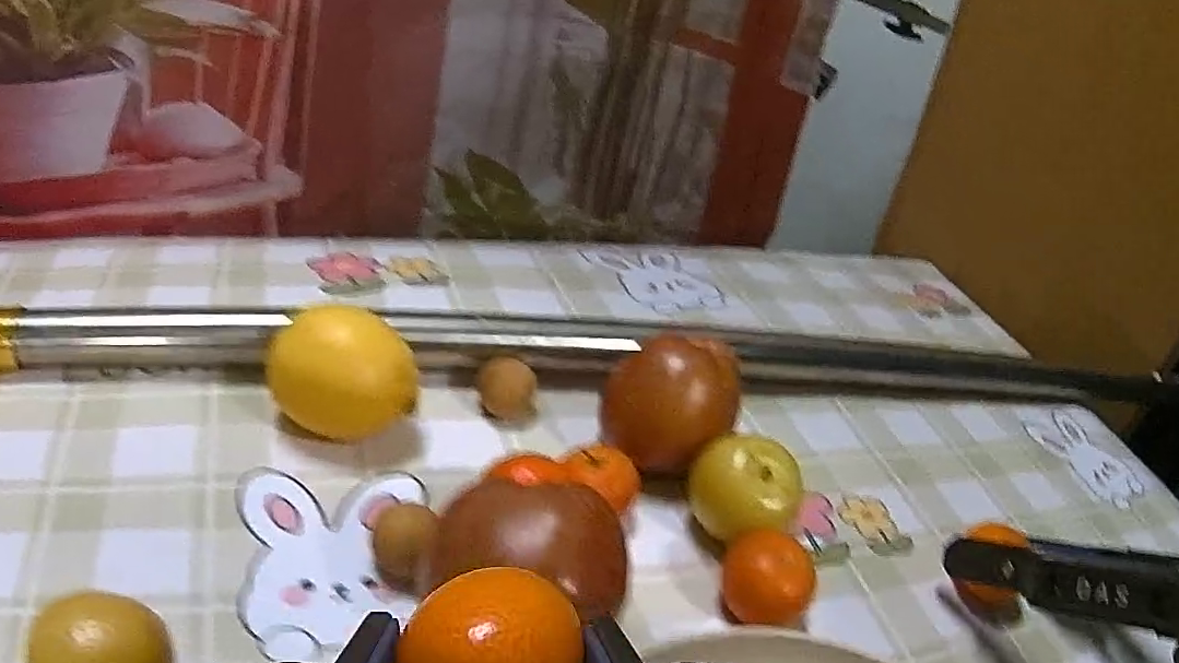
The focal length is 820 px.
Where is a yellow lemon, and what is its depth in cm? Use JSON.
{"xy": [340, 374], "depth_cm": 31.0}
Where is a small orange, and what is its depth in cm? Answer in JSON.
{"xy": [492, 654], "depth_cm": 12.9}
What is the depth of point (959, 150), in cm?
58.9
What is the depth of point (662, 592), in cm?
30.0
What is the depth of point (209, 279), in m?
0.429
